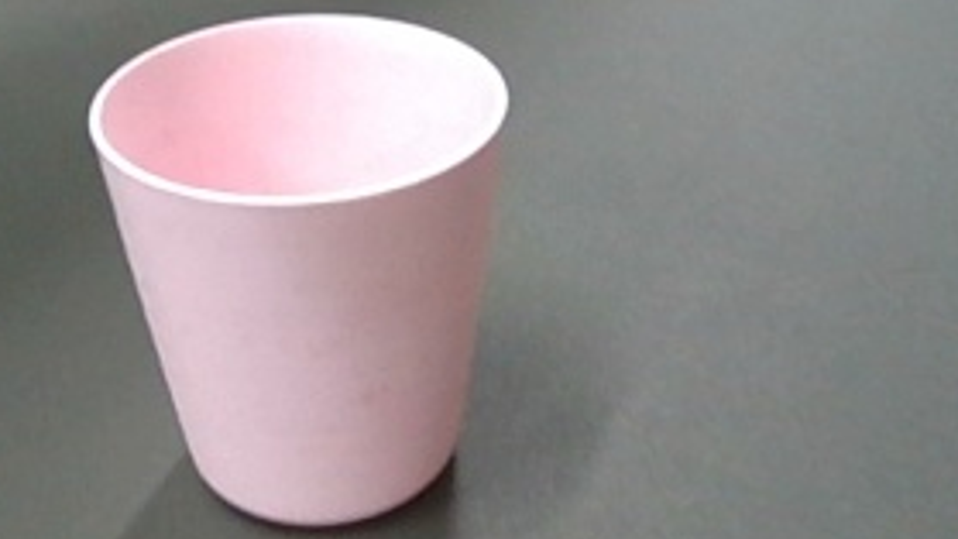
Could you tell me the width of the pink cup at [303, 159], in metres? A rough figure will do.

0.06 m or so.

